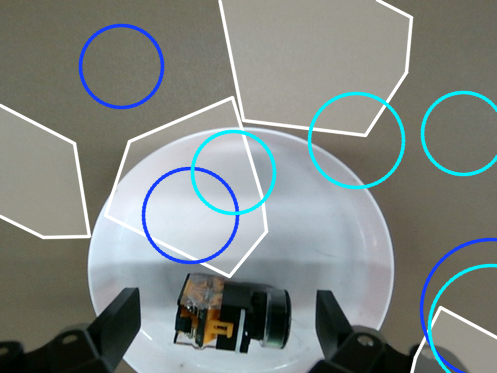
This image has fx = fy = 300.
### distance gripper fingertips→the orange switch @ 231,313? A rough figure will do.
Something like 12 millimetres.

